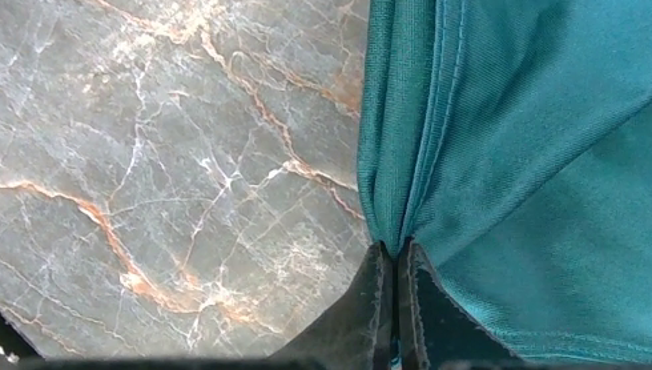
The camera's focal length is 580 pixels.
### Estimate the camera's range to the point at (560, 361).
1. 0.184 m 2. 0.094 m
1.

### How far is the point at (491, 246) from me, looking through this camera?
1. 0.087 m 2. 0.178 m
2.

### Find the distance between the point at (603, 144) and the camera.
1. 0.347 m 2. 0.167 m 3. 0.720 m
2.

